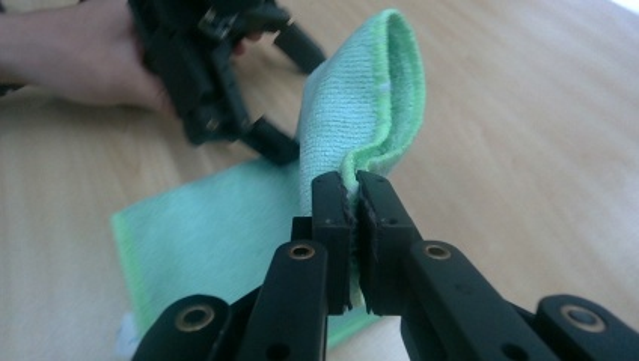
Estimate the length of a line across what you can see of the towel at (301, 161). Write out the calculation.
True span ≈ 19.5 cm
Edges: (129, 293), (421, 70)
Span in the image = √((421 − 129)² + (293 − 70)²) = 367 px
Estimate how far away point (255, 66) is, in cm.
28.2
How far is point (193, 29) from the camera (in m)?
0.175
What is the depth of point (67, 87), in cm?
20.6
